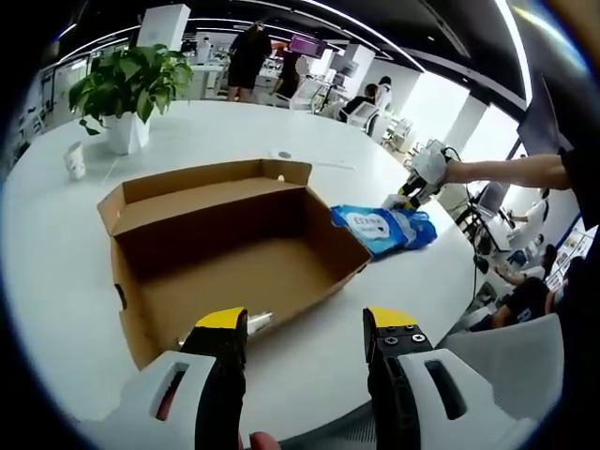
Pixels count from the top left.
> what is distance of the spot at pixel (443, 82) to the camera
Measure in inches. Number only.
126.2
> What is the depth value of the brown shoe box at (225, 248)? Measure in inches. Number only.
11.2
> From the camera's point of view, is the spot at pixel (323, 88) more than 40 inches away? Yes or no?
Yes
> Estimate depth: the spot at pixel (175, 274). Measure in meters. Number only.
0.224
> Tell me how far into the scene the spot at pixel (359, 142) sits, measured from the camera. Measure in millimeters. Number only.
932
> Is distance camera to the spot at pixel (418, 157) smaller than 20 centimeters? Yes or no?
No
